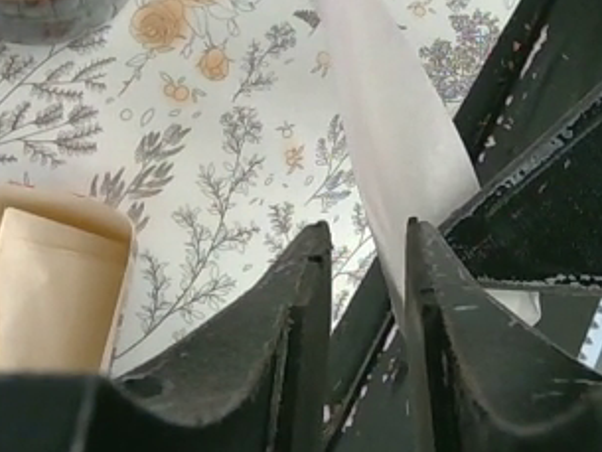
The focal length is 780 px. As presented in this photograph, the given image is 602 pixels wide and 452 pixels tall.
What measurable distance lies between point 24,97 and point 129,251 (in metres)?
0.15

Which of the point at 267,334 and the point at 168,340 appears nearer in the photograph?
the point at 267,334

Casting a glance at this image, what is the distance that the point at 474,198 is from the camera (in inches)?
5.76

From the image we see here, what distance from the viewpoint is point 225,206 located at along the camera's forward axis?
0.44m

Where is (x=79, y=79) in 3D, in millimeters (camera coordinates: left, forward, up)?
(120, 430, 80)

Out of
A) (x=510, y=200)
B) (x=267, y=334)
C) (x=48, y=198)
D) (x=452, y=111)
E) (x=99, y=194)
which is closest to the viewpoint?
(x=267, y=334)

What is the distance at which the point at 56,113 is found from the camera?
42.5 cm

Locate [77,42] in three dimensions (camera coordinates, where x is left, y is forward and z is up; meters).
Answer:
(0.123, 0.431, 0.102)

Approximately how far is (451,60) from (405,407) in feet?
0.70

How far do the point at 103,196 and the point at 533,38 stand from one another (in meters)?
0.29

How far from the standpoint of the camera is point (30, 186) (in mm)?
418

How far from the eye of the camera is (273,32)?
456 mm

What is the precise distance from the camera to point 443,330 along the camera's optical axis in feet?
0.31

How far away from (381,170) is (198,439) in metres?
0.12

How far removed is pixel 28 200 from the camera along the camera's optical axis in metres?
0.32

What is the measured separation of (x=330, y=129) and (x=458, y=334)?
373mm

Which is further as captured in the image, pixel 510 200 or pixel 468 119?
pixel 468 119

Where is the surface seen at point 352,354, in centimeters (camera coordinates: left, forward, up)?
(-3.0, 45.1, -7.2)

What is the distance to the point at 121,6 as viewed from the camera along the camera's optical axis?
0.42 metres

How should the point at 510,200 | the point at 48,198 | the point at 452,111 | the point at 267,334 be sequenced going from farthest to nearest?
1. the point at 452,111
2. the point at 48,198
3. the point at 510,200
4. the point at 267,334

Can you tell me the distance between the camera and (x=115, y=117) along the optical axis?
0.43m

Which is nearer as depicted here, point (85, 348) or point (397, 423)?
point (85, 348)

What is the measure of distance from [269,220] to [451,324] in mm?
352
